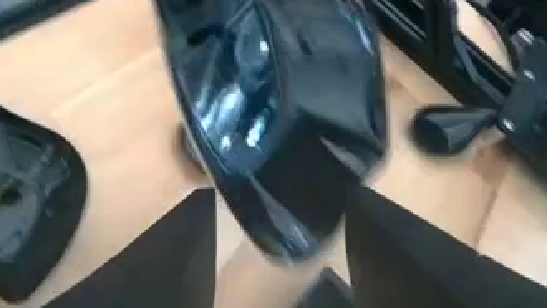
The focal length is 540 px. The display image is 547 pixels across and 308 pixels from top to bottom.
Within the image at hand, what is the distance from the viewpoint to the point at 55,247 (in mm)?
255

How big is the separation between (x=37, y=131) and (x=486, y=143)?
0.399 m

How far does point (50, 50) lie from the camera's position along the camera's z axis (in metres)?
0.337

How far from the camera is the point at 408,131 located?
0.468 metres

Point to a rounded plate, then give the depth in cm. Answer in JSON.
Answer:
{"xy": [282, 115], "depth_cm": 12.5}

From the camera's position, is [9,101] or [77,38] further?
[77,38]

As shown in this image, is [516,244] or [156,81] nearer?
[156,81]

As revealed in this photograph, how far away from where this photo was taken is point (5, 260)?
239mm

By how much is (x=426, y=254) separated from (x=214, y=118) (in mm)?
64

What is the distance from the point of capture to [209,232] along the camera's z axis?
0.282 ft

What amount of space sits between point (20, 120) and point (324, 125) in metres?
0.206

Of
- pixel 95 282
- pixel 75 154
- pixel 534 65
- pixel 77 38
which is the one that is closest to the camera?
pixel 95 282

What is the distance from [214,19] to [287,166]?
4.0 cm

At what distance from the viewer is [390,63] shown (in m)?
0.509

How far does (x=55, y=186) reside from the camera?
0.269 m

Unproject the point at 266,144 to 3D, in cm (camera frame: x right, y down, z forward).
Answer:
(-0.2, -0.2, 12.5)

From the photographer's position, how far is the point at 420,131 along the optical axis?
46.3cm

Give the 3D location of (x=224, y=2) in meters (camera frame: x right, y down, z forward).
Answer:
(-0.012, -0.038, 0.131)
